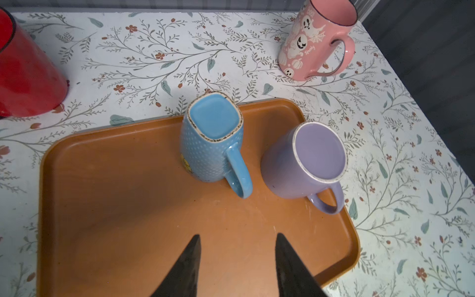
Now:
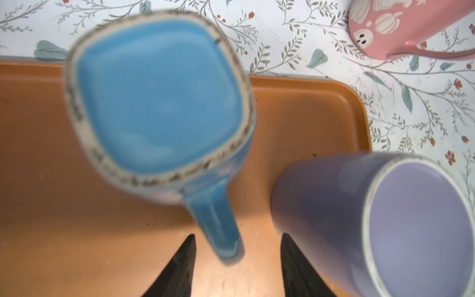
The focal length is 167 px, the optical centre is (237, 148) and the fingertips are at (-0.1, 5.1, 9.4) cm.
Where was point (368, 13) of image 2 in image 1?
[287, 60]
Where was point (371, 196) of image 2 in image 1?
[294, 138]
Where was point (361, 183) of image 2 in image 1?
[290, 136]
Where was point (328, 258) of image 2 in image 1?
[290, 178]
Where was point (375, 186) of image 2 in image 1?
[295, 135]
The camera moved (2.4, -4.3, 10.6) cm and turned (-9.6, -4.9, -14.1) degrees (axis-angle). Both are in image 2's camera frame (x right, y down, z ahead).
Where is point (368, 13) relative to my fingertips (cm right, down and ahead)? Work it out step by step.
Match in image 1: (287, 60)
Lens distortion: small, but non-square pixels can throw off triangulation
Estimated depth: about 17.9 cm
Right of the camera: about 14.1 cm
Down from the camera: about -13.6 cm
From the fingertips = (right, down, depth) - fingertips = (14.1, -13.6, 17.9) - (-0.1, 5.1, 9.4) = (14.2, -18.7, 8.5) cm
Between the fingers? no
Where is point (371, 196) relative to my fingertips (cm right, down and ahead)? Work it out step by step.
Match in image 1: (294, 138)
Lens distortion: small
Without the rotation = (294, 138) rotated by (9.6, 4.9, 14.1) degrees = (316, 126)
Parallax in y = 126 - 196 = -70 px
Pixels from centre = 126 - 148 = -22 px
Depth = (focal length * move down - pixels from centre * move ahead) / parallax = (167 * (-4.3) - (-22) * 10.6) / (-70) = (-718.1 - (-233.2)) / (-70) = -484.9 / (-70) = 6.9 cm
Right of the camera = (x - centre x) * depth / focal length = (371 - 237) * 6.9 / 167 = 5.5 cm
Down from the camera = (y - centre y) * depth / focal length = (196 - 148) * 6.9 / 167 = 2.0 cm
From the fingertips = (right, down, depth) - fingertips = (5.5, 2.0, 6.9) - (-0.1, 5.1, 9.4) = (5.6, -3.1, -2.5) cm
Between the fingers? no
